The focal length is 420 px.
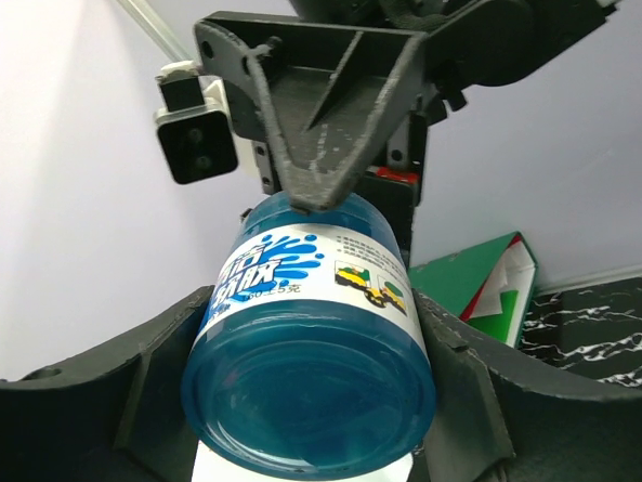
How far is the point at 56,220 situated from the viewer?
25.76 inches

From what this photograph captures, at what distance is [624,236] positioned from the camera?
633 mm

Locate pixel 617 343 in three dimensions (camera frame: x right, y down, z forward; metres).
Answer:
(0.361, 0.125, 0.508)

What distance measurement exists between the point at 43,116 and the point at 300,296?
0.769 metres

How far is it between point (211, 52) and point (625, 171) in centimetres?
61.0

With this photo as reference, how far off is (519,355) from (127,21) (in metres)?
0.944

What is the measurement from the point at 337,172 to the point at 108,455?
8.3cm

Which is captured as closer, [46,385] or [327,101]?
[46,385]

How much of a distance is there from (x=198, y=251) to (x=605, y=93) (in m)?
0.660

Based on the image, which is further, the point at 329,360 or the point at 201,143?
the point at 201,143

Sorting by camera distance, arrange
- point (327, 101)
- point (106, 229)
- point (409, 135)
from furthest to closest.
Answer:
1. point (106, 229)
2. point (409, 135)
3. point (327, 101)

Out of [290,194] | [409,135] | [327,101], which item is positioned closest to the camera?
[290,194]

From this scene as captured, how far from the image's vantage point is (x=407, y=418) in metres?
0.101

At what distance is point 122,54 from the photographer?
78.7 centimetres

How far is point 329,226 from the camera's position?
0.397ft

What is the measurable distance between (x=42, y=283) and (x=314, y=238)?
66.0cm

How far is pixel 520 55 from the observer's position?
19.8 centimetres

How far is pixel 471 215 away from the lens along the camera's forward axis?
75.0cm

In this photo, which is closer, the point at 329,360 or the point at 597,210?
the point at 329,360

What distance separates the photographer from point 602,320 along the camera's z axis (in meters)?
0.549

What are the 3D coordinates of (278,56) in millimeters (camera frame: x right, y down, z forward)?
(-17, -74, 170)

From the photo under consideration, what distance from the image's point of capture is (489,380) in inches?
3.29

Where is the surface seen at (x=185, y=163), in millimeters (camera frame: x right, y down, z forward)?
(-80, -46, 250)
